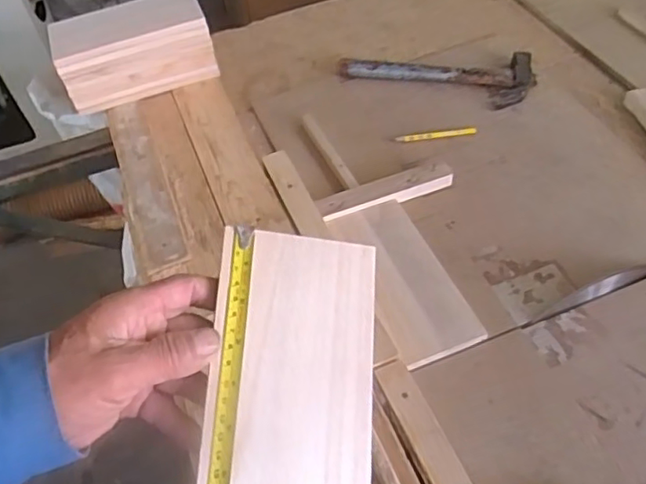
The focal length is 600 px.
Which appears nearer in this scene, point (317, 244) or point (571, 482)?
point (317, 244)

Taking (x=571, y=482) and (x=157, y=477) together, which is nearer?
(x=571, y=482)

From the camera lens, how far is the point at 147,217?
2.443 ft

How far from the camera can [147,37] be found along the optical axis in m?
0.83

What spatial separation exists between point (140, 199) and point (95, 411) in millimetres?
487

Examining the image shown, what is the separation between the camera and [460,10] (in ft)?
3.27

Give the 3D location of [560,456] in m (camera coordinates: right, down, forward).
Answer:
(0.213, 0.192, 0.539)

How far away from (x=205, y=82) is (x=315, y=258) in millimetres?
594

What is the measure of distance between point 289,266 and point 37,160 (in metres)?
0.80

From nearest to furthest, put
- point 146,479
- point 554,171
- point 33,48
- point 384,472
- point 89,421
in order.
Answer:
point 89,421 < point 384,472 < point 554,171 < point 146,479 < point 33,48

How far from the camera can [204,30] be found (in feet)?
2.76

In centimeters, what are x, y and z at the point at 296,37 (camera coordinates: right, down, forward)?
(-4.4, -34.5, 101.3)

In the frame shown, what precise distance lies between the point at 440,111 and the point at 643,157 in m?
0.27

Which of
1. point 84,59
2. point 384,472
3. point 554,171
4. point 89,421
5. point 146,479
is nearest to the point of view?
point 89,421

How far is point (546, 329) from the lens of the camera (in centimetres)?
62.0

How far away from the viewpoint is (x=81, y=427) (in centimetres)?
31.4

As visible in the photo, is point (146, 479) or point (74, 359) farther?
point (146, 479)

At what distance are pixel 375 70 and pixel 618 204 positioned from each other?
1.282ft

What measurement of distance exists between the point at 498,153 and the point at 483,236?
0.14 m

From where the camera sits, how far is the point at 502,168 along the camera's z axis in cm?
77.3

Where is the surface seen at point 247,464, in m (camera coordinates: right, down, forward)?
(-0.043, 0.128, 0.345)

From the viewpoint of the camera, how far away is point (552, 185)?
737mm

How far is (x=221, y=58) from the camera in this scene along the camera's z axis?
3.267 feet
